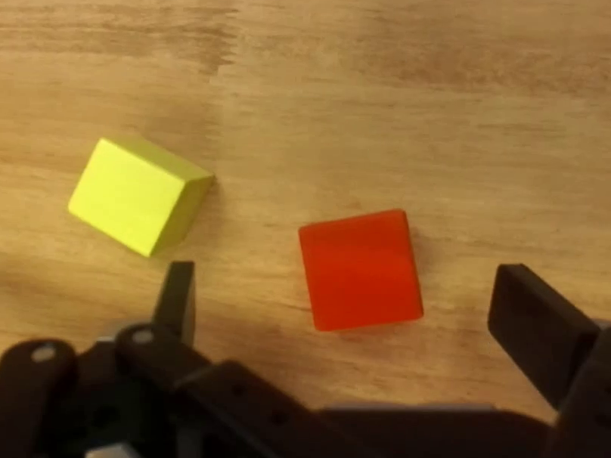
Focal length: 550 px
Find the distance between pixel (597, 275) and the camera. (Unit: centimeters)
19.0 centimeters
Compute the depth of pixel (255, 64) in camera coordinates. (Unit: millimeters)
201 millimeters
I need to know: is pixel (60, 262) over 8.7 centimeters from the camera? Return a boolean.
True
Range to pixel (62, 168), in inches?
8.2 inches
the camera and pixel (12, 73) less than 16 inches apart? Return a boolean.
True
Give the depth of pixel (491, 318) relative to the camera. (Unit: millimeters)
169 millimeters
